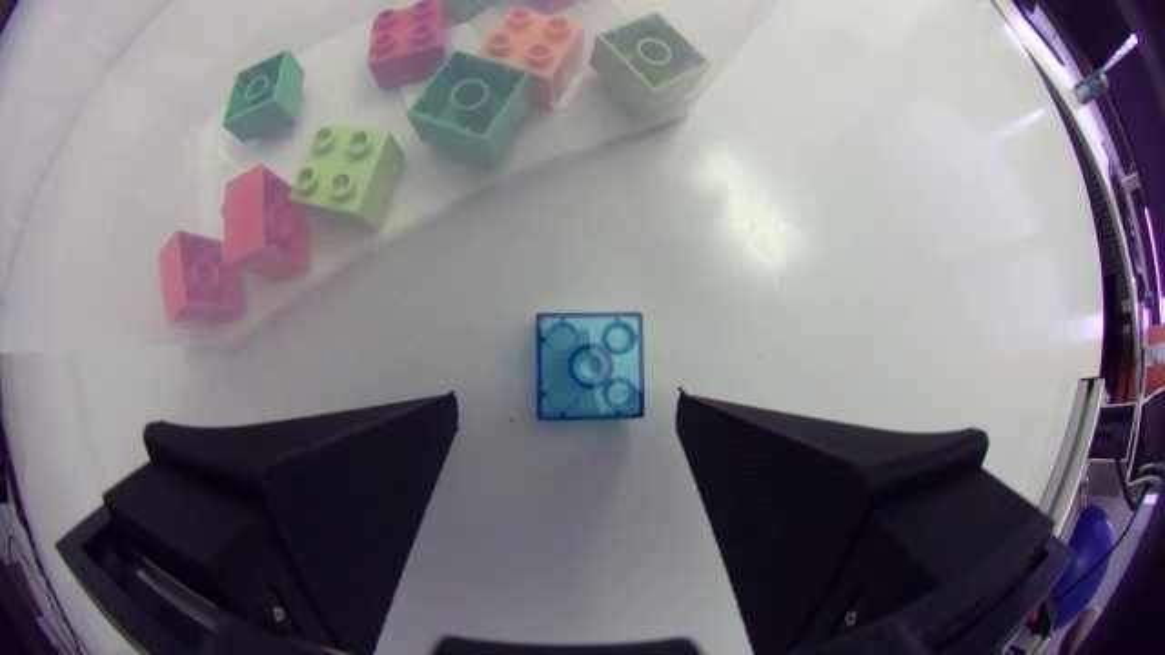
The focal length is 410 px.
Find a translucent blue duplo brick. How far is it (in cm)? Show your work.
Position in the image: (590, 366)
Opposite edges: (536, 366), (643, 366)
Apparent span = 643 - 536 = 107 px
Actual span ~ 3.1 cm
Distance = focal length * actual span / apparent span = 410 * 3.1 / 107 = 11.9 cm
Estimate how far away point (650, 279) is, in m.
0.140
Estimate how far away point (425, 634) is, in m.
0.115
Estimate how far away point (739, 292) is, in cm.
14.0
